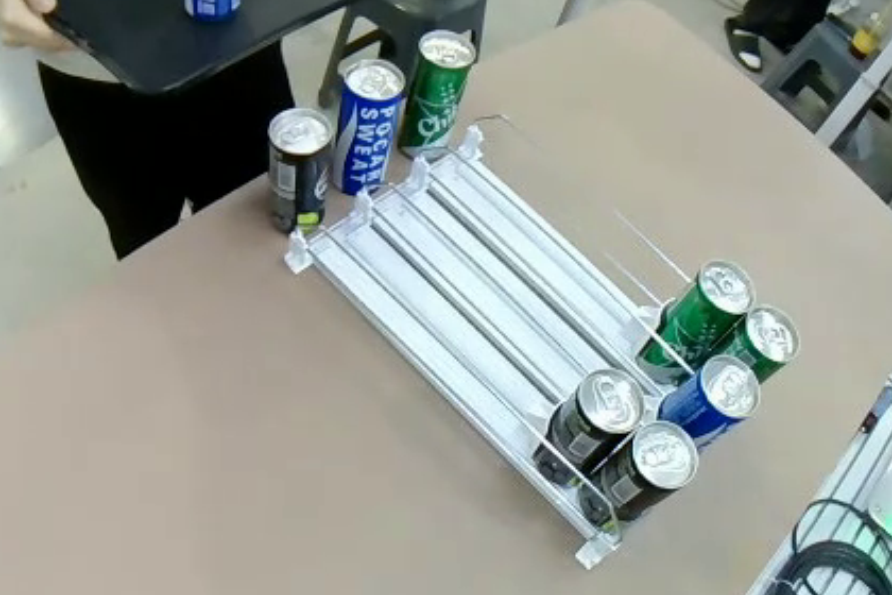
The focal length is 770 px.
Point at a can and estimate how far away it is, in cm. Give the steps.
Location: (606, 409)
Opposite edges: (562, 401), (610, 449)
Apparent span = √((610 - 562)² + (449 - 401)²) = 68 px
Real span ≈ 4.9 cm
Distance = focal length × real span / apparent span = 770 × 4.9 / 68 = 55.5 cm
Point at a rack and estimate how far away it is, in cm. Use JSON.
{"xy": [455, 266], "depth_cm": 70.3}
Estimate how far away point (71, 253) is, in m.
1.58
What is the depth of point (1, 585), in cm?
49.1
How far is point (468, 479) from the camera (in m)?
0.63
